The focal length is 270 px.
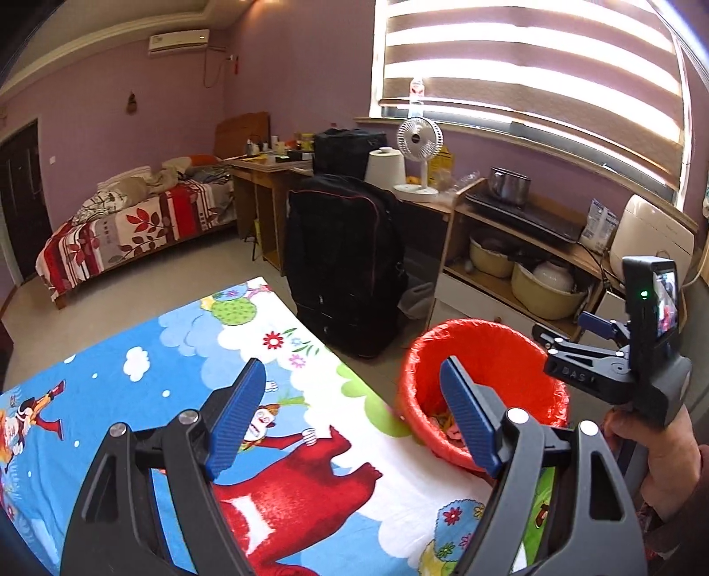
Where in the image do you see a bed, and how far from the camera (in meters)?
(129, 231), 1.517 meters

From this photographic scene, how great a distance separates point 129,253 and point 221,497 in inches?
84.68

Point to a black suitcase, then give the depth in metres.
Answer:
(342, 262), 0.966 metres

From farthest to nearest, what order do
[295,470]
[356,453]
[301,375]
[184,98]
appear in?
[184,98], [301,375], [356,453], [295,470]

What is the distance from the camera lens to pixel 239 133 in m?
2.189

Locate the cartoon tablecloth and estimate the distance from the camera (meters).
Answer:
(133, 391), 0.314 meters

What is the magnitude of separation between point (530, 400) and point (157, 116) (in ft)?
12.879

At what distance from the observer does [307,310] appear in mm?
1213

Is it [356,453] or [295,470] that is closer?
[295,470]

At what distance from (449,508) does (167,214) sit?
230.1cm

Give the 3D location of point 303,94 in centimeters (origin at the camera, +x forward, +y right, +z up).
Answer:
(150.1, -34.3, 136.2)

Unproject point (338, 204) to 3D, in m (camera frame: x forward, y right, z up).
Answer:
(0.876, -0.049, 0.291)

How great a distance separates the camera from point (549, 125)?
652mm

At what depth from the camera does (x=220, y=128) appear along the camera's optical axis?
8.510 ft

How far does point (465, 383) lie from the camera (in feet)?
0.302

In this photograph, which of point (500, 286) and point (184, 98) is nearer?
point (500, 286)

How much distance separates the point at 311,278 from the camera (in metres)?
1.078

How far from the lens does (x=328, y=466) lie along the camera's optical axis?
27.0cm

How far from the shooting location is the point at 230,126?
234.3 cm

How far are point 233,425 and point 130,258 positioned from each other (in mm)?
2294
